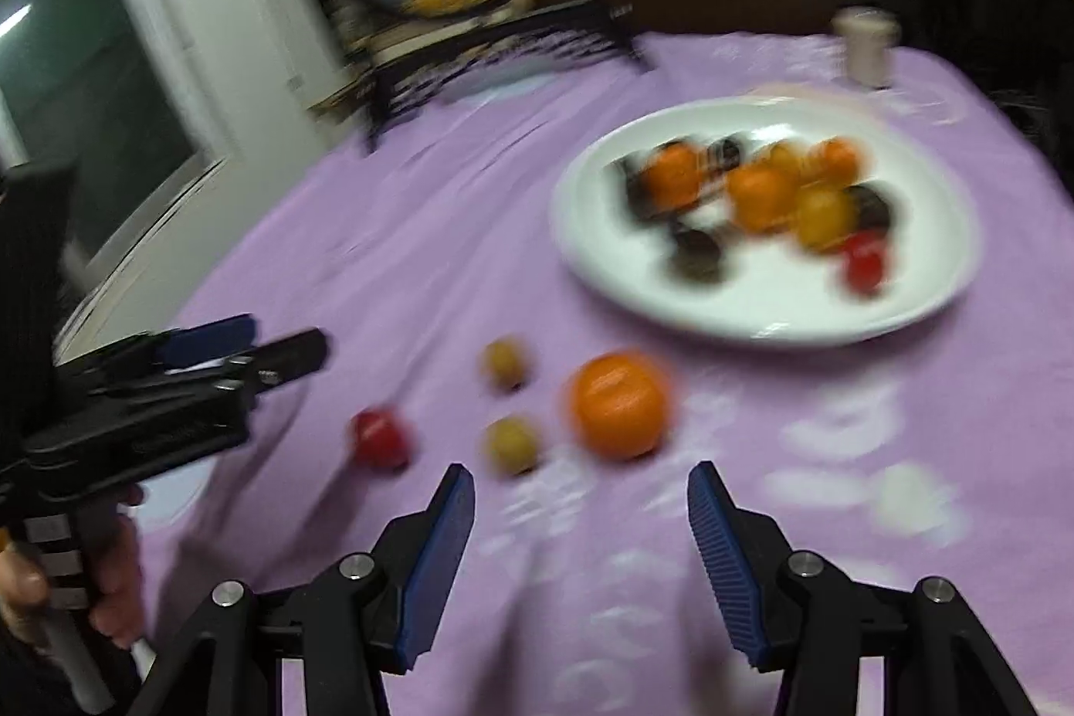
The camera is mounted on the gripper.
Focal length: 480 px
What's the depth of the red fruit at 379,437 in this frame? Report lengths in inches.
About 8.1 inches
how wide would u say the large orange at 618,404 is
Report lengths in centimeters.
About 4.2 centimeters
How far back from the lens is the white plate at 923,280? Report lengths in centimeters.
About 20.0 centimeters
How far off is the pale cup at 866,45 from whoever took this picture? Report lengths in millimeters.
About 361 millimeters
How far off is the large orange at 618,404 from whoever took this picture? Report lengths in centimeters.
About 18.0 centimeters
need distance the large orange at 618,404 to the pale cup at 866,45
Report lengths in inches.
About 19.2 inches
